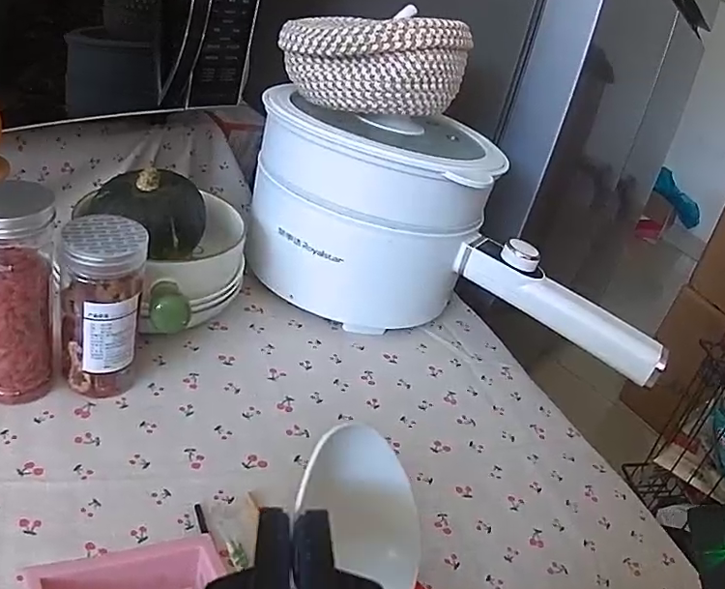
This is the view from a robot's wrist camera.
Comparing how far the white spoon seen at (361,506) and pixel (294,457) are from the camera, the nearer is the white spoon seen at (361,506).
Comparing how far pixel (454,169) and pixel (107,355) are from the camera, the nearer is pixel (107,355).
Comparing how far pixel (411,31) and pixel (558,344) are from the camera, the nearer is pixel (411,31).
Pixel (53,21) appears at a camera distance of 45.3 cm.
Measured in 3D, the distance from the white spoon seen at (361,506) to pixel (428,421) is 32.0 cm.
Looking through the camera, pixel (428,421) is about 47.6 cm away.
